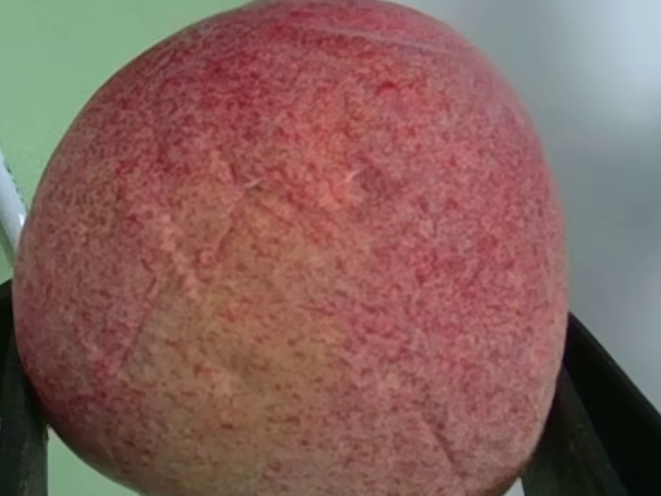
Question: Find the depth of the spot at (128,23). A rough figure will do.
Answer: Approximately 27cm

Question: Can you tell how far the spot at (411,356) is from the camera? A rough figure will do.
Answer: Approximately 9cm

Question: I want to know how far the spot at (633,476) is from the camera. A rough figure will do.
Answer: Approximately 10cm

